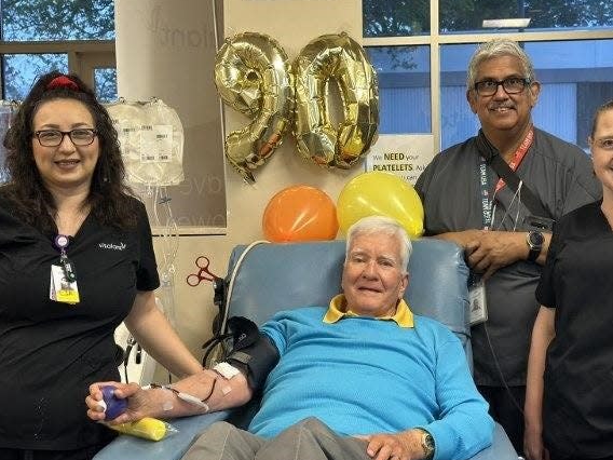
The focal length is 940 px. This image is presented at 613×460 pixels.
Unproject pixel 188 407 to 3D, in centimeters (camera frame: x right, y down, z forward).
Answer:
(-27, 41, 218)

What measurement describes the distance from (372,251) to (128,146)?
0.92 m

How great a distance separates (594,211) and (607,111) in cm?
24

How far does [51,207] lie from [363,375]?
0.82m

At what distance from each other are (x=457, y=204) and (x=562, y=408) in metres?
0.70

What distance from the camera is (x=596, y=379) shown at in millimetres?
2070

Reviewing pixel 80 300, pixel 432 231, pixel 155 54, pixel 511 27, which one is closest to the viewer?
pixel 80 300

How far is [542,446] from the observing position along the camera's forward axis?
2.32 metres

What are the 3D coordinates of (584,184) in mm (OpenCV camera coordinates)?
(739, -122, 2509)

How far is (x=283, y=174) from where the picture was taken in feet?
10.3

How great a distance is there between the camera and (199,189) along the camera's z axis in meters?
4.24

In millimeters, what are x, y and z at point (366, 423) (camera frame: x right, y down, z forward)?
(136, 438, 2156)

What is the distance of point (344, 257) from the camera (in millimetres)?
2588

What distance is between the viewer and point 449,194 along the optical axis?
104 inches

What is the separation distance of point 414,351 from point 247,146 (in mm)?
1009

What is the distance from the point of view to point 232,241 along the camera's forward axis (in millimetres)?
3141

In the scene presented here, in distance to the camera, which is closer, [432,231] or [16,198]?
[16,198]

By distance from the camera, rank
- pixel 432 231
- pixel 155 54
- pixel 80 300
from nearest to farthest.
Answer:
1. pixel 80 300
2. pixel 432 231
3. pixel 155 54

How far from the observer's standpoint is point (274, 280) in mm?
2619

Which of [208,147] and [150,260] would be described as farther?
[208,147]

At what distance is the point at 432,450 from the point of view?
2.02 meters

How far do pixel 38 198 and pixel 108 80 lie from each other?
203 inches

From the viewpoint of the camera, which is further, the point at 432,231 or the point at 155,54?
the point at 155,54
